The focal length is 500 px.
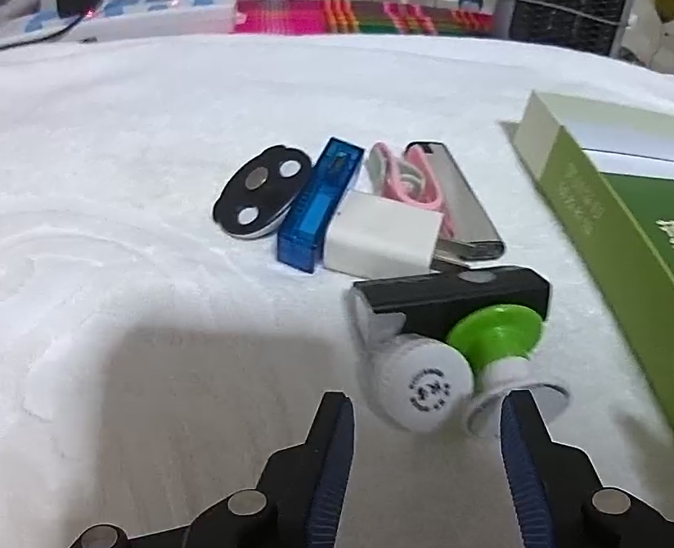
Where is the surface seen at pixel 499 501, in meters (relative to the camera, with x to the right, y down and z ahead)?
(0.046, 0.068, 0.133)

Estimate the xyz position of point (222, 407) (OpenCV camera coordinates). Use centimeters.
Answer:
(-3.7, 4.1, 15.1)

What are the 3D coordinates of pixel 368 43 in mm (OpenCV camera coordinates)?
(19, -172, 349)

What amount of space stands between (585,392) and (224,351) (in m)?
0.126

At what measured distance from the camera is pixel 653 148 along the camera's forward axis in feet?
0.883

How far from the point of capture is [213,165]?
232 mm

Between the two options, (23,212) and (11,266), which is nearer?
(11,266)

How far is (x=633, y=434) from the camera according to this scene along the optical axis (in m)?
0.146

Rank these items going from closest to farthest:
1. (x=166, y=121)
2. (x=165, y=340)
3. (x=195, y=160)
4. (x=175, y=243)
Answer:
(x=165, y=340) → (x=175, y=243) → (x=195, y=160) → (x=166, y=121)

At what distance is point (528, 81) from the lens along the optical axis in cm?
32.8

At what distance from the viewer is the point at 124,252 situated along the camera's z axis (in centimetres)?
19.2

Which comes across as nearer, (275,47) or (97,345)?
(97,345)

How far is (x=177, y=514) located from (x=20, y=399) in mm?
69

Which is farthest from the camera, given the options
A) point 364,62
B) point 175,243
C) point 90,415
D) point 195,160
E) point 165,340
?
point 364,62

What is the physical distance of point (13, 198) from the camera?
0.209 metres

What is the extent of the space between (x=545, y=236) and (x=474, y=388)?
0.342 feet

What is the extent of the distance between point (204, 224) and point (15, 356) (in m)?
0.095

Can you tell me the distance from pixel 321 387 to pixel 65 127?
21.4 centimetres

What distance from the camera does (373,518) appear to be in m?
0.130

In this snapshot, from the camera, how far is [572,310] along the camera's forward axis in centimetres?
18.6

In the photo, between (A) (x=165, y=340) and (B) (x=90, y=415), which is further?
(A) (x=165, y=340)

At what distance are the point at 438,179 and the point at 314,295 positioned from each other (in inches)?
3.35

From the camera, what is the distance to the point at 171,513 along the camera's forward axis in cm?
12.7
